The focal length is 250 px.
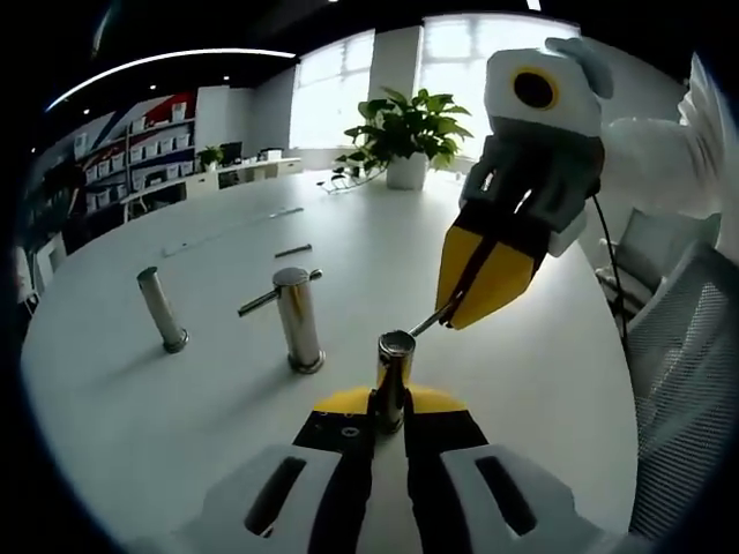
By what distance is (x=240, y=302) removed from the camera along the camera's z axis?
19.5 centimetres

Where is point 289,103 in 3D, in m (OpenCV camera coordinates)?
(-1.740, -3.245, 3.329)

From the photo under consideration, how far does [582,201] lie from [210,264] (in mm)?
359

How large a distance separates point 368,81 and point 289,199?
2871 mm

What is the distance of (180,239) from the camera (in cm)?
31.8

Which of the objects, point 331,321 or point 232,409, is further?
point 331,321

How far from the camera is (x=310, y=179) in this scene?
0.86 m

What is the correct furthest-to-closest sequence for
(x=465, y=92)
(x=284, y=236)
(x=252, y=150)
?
(x=252, y=150), (x=465, y=92), (x=284, y=236)

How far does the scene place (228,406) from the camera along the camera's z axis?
0.357 ft

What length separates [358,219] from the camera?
0.42 m

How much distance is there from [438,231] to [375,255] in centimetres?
15.4

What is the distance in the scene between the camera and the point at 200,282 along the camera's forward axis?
214 mm

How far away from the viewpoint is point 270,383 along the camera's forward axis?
130mm

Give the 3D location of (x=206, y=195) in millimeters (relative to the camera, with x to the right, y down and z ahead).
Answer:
(-638, -306, 662)

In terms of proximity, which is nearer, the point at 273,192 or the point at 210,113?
the point at 273,192

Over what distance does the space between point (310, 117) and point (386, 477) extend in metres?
4.38

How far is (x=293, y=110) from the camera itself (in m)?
3.34

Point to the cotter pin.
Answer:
[427,323]
